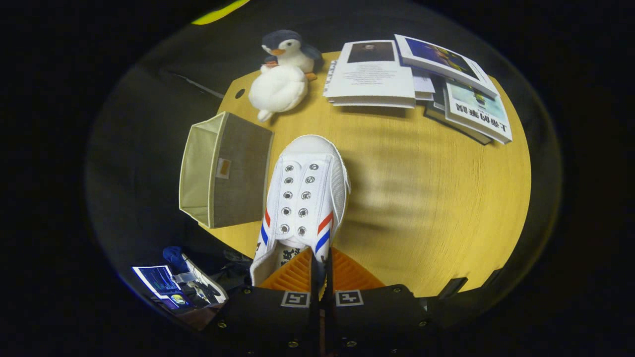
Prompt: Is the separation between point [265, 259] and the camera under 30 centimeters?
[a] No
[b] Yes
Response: [b] Yes

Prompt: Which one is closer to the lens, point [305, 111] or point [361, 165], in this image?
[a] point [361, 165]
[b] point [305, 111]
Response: [a] point [361, 165]

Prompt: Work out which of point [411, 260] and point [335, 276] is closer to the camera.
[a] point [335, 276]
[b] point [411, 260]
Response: [a] point [335, 276]

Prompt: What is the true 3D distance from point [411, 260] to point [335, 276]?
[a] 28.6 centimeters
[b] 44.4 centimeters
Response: [a] 28.6 centimeters

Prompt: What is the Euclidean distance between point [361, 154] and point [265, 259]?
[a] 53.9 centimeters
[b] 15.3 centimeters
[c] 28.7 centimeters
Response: [c] 28.7 centimeters

